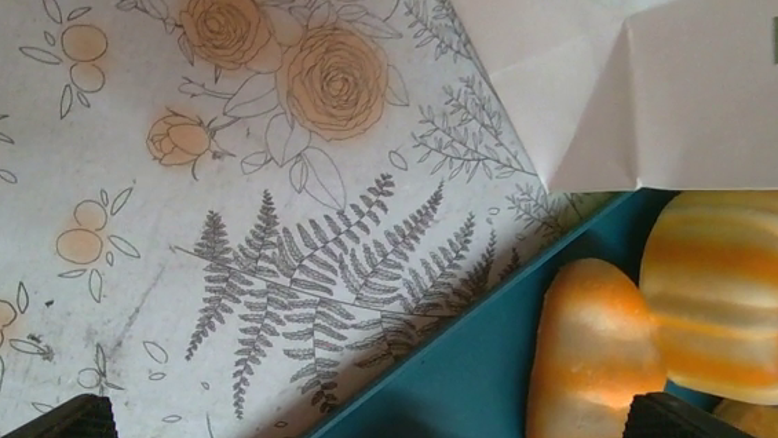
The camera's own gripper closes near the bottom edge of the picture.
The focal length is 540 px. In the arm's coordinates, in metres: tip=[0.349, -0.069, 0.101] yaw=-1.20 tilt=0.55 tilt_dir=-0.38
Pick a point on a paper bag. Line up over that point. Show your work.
Paper bag: at (632, 30)
Going straight down, the gripper lands at: (259, 315)
Error right in the image: about 0.106 m
Error up in the image: about 0.090 m
Image right, in the arm's axes = (cos(yaw), sin(yaw)) = (cos(-1.20), sin(-1.20)) = (0.362, -0.932)
Image up, in the arm's axes = (-sin(yaw), cos(yaw)) = (0.932, 0.362)
Move = error right * image right + error up * image up = 0.106 * (0.362, -0.932) + 0.090 * (0.932, 0.362) = (0.122, -0.066) m
Goal = tip + move = (0.349, -0.069) + (0.122, -0.066) = (0.471, -0.135) m
Distance to move = sqrt(0.122^2 + (-0.066)^2) = 0.139 m
Lined up already (within 0.02 m)? 0.139 >= 0.02, so no
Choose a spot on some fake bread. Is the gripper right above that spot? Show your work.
Fake bread: at (719, 265)
Going straight down, the gripper lands at: (259, 315)
Error right in the image: about 0.158 m
Error up in the image: about 0.014 m
Image right, in the arm's axes = (cos(yaw), sin(yaw)) = (cos(-1.20), sin(-1.20)) = (0.362, -0.932)
Image up, in the arm's axes = (-sin(yaw), cos(yaw)) = (0.932, 0.362)
Move = error right * image right + error up * image up = 0.158 * (0.362, -0.932) + 0.014 * (0.932, 0.362) = (0.070, -0.142) m
Goal = tip + move = (0.349, -0.069) + (0.070, -0.142) = (0.419, -0.211) m
Distance to move = sqrt(0.070^2 + (-0.142)^2) = 0.158 m
Lined up (within 0.02 m)? 0.158 >= 0.02, so no
